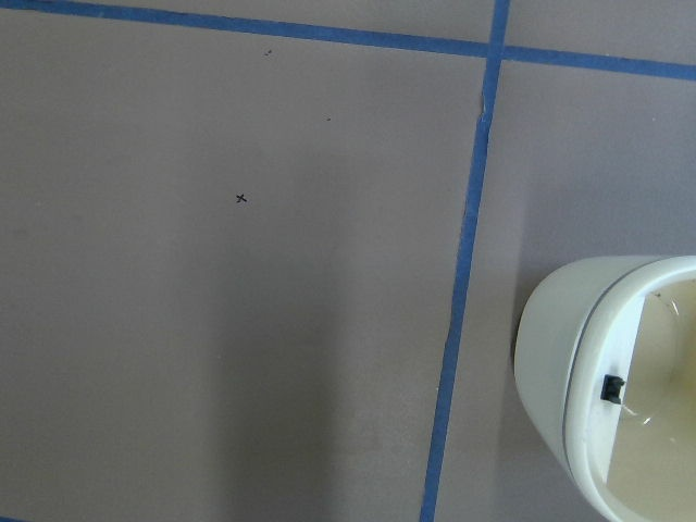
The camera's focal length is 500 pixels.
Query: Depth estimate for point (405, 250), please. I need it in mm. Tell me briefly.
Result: I'd say 362 millimetres.
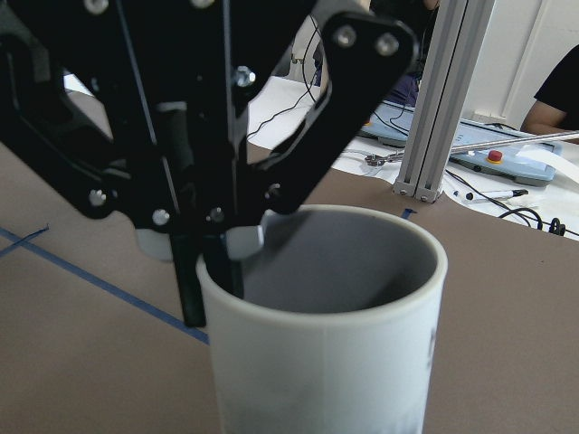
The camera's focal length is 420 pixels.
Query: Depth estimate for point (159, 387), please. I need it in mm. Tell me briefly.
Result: I'd say 368 millimetres.
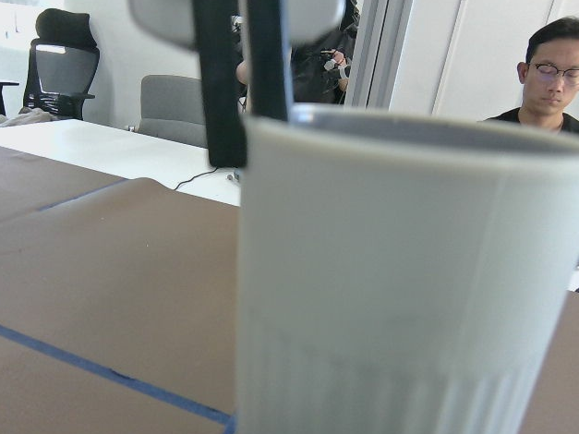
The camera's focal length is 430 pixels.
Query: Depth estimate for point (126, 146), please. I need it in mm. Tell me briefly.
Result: I'd say 1351 millimetres.
